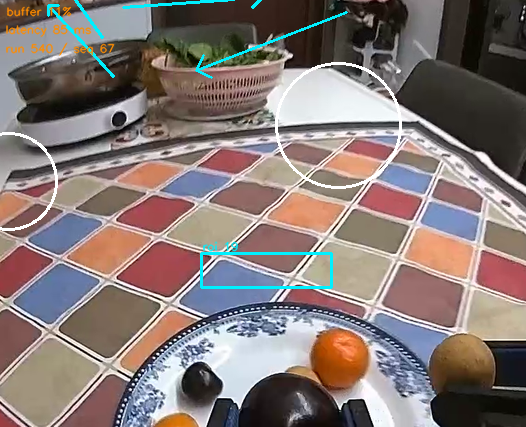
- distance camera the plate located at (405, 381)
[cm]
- 25.7 cm
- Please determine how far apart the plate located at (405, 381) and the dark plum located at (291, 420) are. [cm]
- 18.7 cm
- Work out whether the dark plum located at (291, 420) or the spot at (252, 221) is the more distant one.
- The spot at (252, 221)
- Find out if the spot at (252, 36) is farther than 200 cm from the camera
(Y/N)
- N
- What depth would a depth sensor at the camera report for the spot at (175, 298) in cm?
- 34.8 cm
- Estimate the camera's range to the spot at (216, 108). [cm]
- 70.9 cm
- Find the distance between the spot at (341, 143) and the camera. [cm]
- 65.1 cm
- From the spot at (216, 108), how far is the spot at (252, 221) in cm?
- 33.2 cm
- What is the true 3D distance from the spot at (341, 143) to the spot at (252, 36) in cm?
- 76.7 cm
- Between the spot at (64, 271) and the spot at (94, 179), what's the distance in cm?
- 20.6 cm
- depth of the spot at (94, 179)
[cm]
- 55.5 cm
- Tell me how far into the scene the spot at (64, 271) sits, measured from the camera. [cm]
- 38.2 cm
